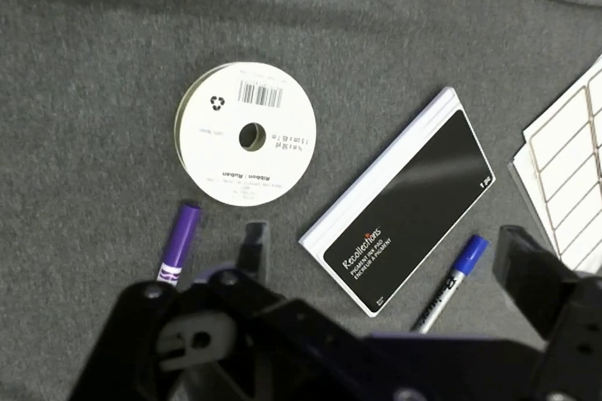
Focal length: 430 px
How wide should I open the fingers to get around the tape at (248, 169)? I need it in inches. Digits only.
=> 4.0
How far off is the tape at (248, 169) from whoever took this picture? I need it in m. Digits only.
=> 0.306
